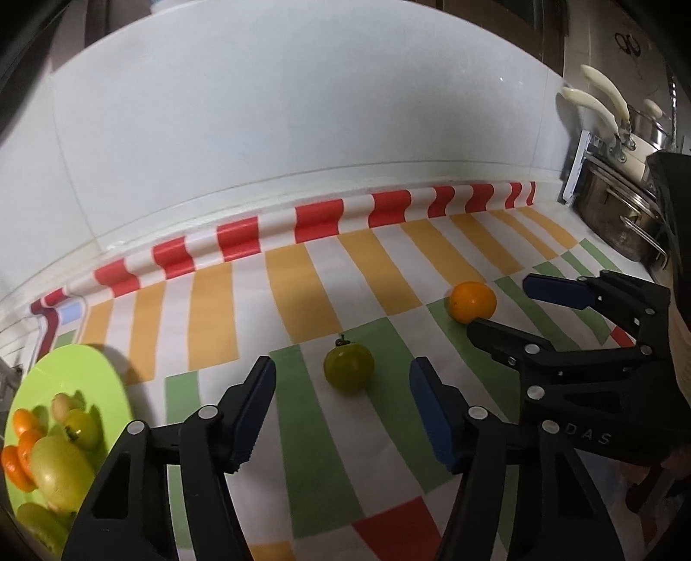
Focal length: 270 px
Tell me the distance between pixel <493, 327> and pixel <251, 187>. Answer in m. 0.218
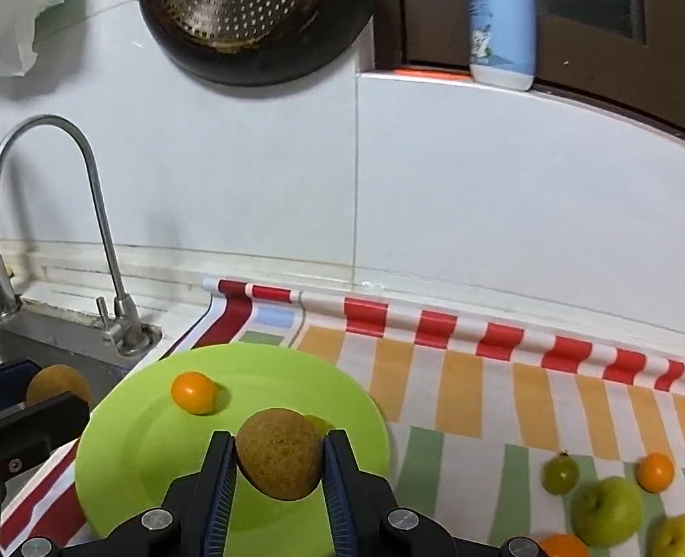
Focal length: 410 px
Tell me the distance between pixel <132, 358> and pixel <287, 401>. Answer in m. 0.191
